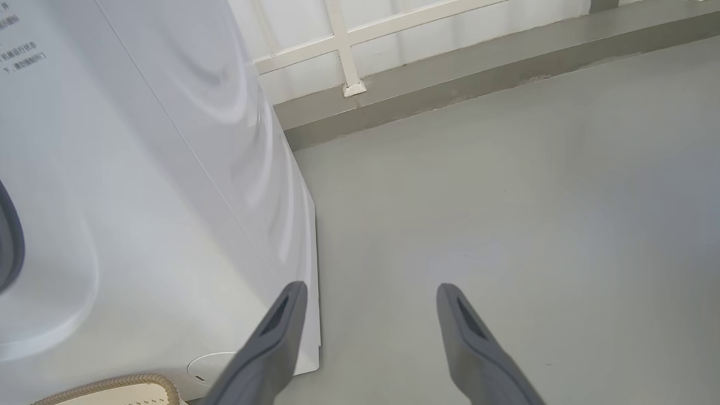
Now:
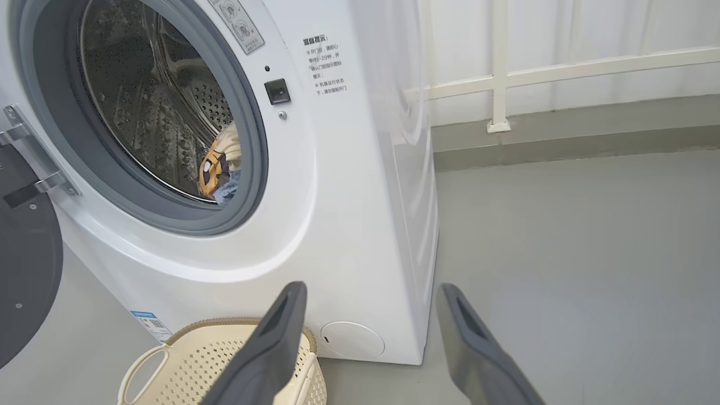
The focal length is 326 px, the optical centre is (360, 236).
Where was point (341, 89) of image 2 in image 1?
[38, 58]
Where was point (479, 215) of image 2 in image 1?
[353, 185]
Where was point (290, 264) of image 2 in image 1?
[105, 305]
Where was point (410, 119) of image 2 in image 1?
[218, 92]
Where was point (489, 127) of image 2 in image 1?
[345, 91]
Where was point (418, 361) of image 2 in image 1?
[314, 365]
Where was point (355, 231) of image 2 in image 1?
[163, 250]
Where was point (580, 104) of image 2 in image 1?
[427, 54]
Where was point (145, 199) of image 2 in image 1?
out of view
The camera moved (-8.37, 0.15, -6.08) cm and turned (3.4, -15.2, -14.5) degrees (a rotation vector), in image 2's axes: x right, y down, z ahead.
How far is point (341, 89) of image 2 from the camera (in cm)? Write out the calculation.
In image 1: (38, 58)
Lens distortion: too large to triangulate
Depth by eye ≈ 27.8 cm
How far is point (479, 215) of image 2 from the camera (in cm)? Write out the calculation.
In image 1: (353, 185)
Lens distortion: small
Corrected for the turn = (353, 185) rotated by (-3.4, 15.2, 14.5) degrees = (451, 214)
Shift in x = 451 − 479 = -28 px
Pixels from centre = 451 − 360 = 91 px
Depth = (focal length × move right − pixels from centre × move ahead) ÷ shift = (326 × (-8.37) − 91 × (-6.08)) ÷ (-28) = (-2728.62 − (-553.28)) ÷ (-28) = -2175.34 ÷ (-28) = 77.7 cm
